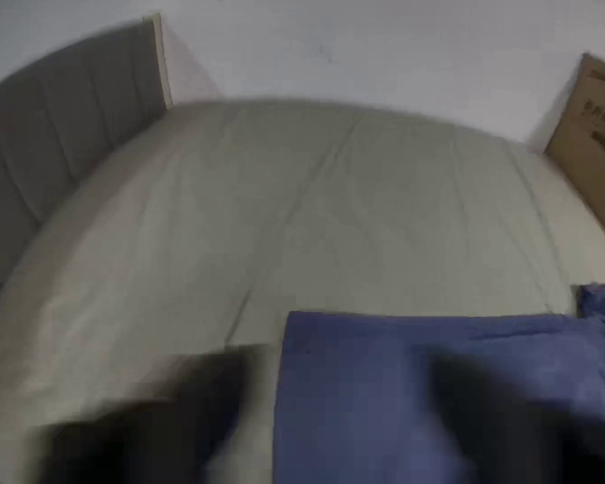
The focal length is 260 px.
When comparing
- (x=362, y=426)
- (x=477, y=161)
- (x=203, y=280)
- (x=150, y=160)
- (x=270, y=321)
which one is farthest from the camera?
(x=477, y=161)

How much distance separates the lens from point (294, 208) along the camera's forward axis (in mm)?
398

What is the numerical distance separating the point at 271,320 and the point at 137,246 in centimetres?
23.7

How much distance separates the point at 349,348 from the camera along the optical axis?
25.0cm

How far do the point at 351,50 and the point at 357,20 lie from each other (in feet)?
0.323

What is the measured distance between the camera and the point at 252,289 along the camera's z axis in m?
0.299

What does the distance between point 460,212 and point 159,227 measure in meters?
0.516

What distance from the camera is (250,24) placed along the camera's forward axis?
0.605 meters

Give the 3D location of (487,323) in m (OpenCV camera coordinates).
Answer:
(0.234, 0.108, 0.260)

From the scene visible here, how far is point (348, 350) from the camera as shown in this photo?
0.819 feet

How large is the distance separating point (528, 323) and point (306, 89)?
2.819 ft

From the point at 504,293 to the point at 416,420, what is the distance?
0.232 meters

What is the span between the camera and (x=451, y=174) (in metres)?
0.500

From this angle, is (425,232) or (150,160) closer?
(425,232)

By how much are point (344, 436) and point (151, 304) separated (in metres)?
0.258

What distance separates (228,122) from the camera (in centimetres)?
63.2

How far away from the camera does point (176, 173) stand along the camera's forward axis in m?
0.462

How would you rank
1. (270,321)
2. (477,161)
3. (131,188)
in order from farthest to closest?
(477,161), (131,188), (270,321)

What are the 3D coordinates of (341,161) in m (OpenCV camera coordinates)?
(0.077, -0.165, 0.501)

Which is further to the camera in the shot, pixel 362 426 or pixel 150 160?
pixel 150 160

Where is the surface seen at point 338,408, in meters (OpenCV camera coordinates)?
(0.029, 0.159, 0.209)

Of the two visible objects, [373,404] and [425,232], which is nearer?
[373,404]

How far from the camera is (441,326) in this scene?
0.860 ft
